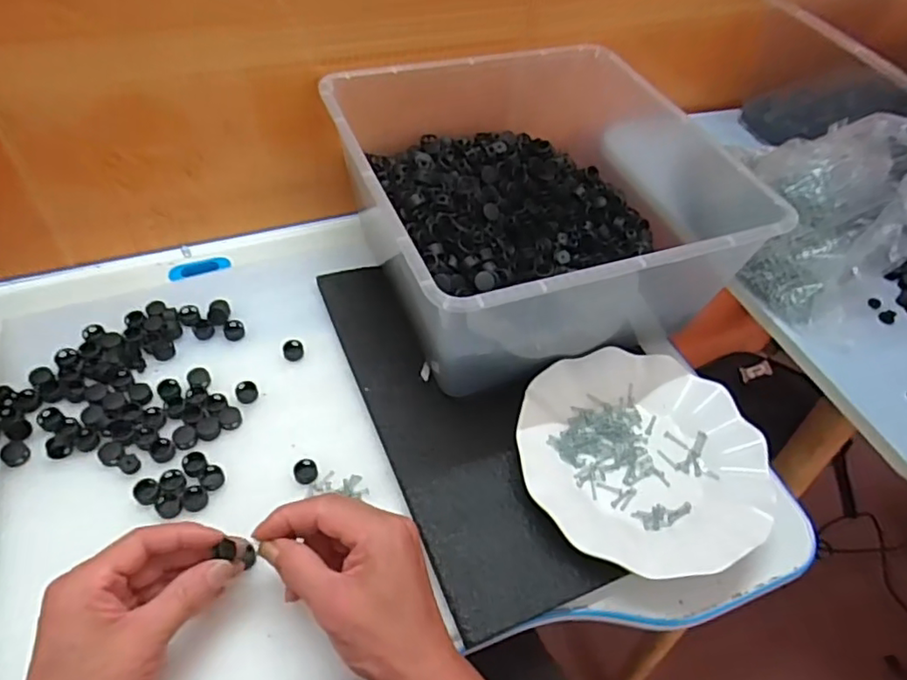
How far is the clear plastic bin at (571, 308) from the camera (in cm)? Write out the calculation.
Endpoints: (412, 323), (793, 209)
True span ~ 34.7 cm
Span in pixels = sqrt((793 - 412)**2 + (323 - 209)**2) = 398 px
Focal length ~ 610 px
Depth = focal length * true span / span in pixels = 610 * 34.7 / 398 = 53.2 cm
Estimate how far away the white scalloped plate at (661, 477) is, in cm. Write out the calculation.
Endpoints: (519, 463), (769, 463)
True span ~ 18.7 cm
Span in pixels = 769 - 519 = 250 px
Depth = focal length * true span / span in pixels = 610 * 18.7 / 250 = 45.6 cm
